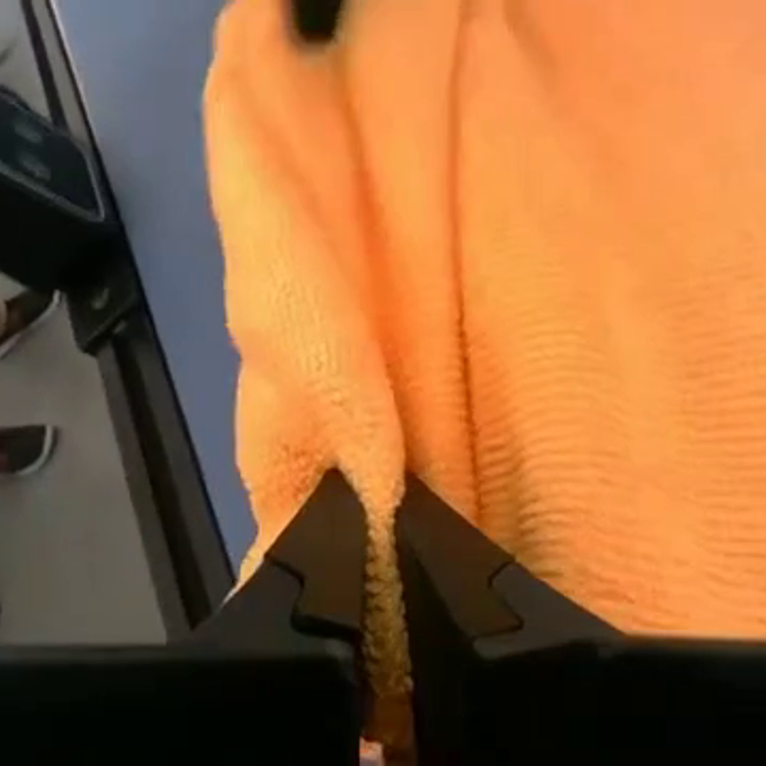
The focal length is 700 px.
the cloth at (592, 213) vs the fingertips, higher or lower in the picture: Higher.
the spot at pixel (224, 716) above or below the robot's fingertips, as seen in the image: Below.
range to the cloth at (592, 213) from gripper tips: 6.5 cm.
